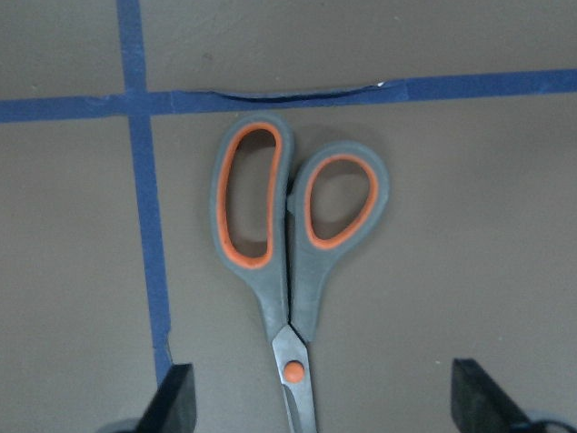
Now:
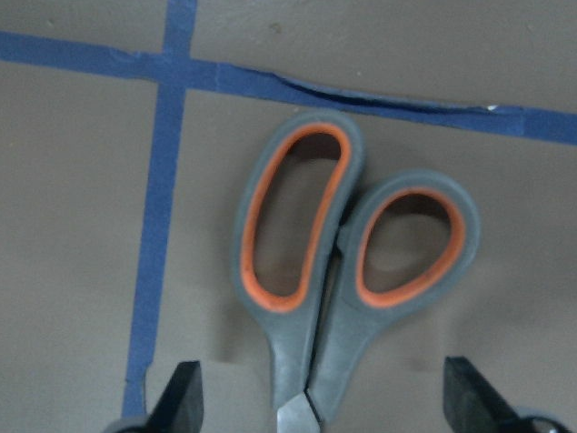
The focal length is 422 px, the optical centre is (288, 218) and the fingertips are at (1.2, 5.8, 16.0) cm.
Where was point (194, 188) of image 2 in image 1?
[173, 190]
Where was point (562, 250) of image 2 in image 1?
[451, 179]
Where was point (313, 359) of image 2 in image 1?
[290, 296]
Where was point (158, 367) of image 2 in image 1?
[176, 331]
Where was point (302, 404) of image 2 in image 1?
[289, 333]
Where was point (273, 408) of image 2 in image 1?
[269, 342]
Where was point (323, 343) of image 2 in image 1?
[294, 284]
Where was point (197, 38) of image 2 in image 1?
[150, 76]
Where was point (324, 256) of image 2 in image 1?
[280, 220]
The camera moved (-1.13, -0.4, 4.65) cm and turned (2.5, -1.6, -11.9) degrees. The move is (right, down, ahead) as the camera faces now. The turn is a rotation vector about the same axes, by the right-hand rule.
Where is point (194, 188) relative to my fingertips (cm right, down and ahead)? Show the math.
Match in image 1: (173, 190)
Lens distortion: small
Without the rotation = (173, 190) rotated by (-2.5, 1.6, 11.9) degrees = (192, 187)
Parallax in x = 192 - 194 = -2 px, too small to triangulate
Estimated depth ≈ 14.9 cm
Right of the camera = (x - centre x) × depth / focal length = (194 - 288) × 14.9 / 422 = -3.3 cm
Down from the camera = (y - centre y) × depth / focal length = (188 - 218) × 14.9 / 422 = -1.1 cm
From the fingertips = (right, down, depth) - fingertips = (-3.3, -1.1, 14.9) - (1.2, 5.8, 16.0) = (-4.5, -6.9, -1.1) cm
Between the fingers? no
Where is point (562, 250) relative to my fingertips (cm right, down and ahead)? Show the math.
Match in image 1: (451, 179)
Lens distortion: small
Without the rotation = (451, 179) rotated by (-2.5, 1.6, 11.9) degrees = (467, 233)
Parallax in x = 467 - 562 = -95 px
Pixels from centre = 467 - 288 = 179 px
Depth = (focal length × move right - pixels from centre × move ahead) / parallax = (422 × (-1.13) - 179 × 4.65) / (-95) = (-476.86 - 832.35) / (-95) = -1309.21 / (-95) = 13.8 cm
Right of the camera = (x - centre x) × depth / focal length = (562 - 288) × 13.8 / 422 = 9.0 cm
Down from the camera = (y - centre y) × depth / focal length = (250 - 218) × 13.8 / 422 = 1.0 cm
From the fingertips = (right, down, depth) - fingertips = (9.0, 1.0, 13.8) - (1.2, 5.8, 16.0) = (7.8, -4.8, -2.2) cm
Between the fingers? no
